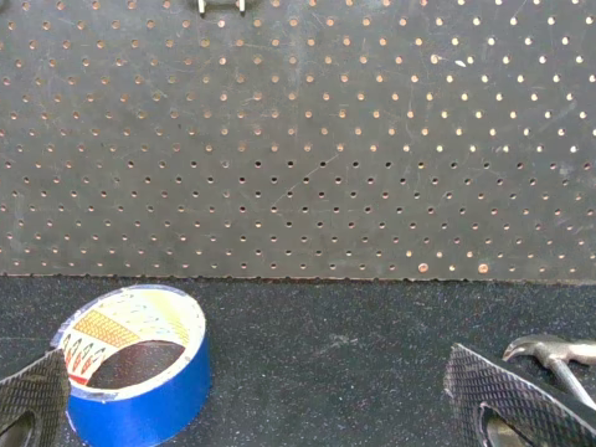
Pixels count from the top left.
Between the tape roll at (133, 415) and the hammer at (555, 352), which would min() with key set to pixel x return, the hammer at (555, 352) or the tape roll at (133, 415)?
the tape roll
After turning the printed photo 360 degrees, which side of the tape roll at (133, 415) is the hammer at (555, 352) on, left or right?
right
